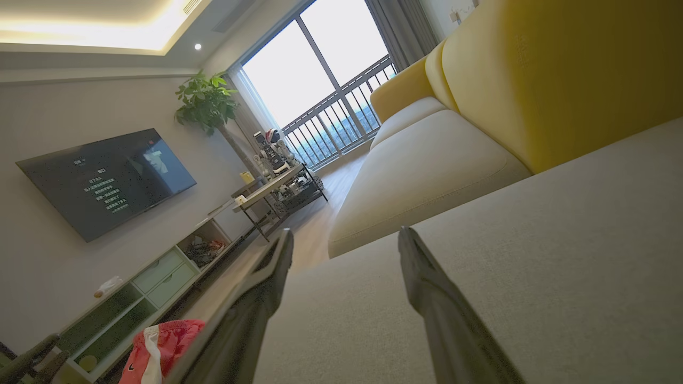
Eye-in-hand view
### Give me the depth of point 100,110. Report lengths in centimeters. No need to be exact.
About 246 centimeters from the camera.

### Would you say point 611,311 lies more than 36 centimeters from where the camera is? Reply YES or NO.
NO

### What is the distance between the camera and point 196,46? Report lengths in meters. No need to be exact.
3.46 meters, roughly.

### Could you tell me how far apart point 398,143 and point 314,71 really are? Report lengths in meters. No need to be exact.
It's about 3.18 meters.

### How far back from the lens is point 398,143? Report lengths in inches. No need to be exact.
Estimated at 52 inches.

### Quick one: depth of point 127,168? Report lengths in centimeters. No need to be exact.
Looks like 241 centimeters.

